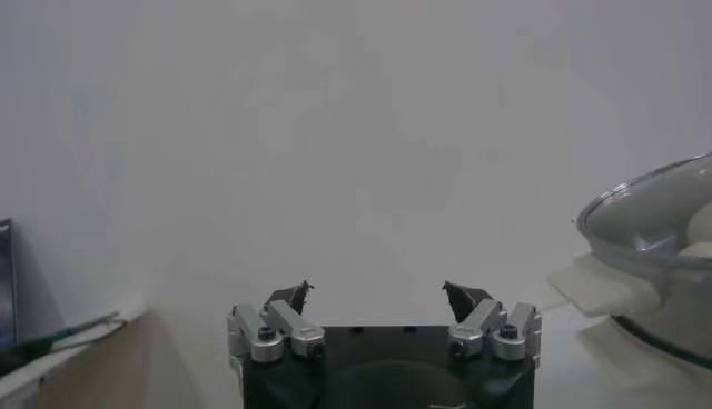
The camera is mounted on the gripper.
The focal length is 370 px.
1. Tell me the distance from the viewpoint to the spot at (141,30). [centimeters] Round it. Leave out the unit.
59
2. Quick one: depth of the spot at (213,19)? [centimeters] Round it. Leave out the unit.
59
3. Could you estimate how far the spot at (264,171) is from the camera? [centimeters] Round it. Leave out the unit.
61
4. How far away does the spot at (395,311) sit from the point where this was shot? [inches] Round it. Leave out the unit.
25
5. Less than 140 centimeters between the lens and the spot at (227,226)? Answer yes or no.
Yes
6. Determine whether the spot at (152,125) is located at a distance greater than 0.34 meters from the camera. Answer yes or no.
Yes
